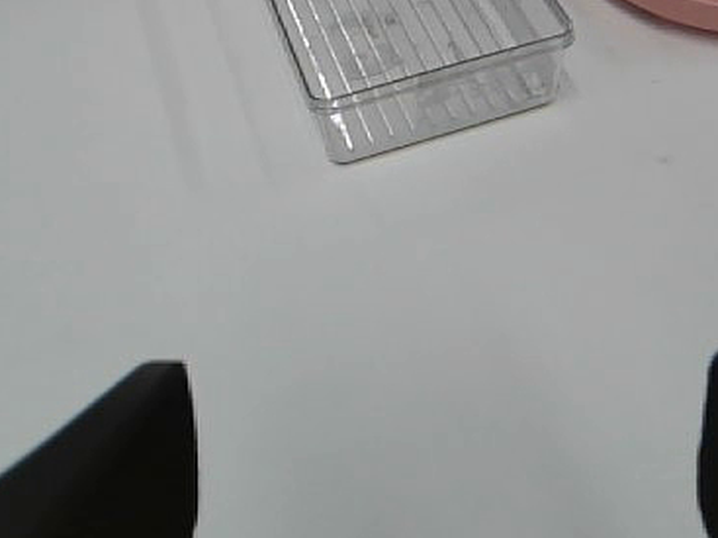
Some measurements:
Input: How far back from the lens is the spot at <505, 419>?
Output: Depth: 15.3 inches.
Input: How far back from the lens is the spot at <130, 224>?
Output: Depth: 18.3 inches.
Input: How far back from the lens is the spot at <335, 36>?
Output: Depth: 20.9 inches.
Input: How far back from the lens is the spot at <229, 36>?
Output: Depth: 21.1 inches.
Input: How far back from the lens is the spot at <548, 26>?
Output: Depth: 18.7 inches.
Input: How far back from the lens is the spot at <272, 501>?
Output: Depth: 15.0 inches.
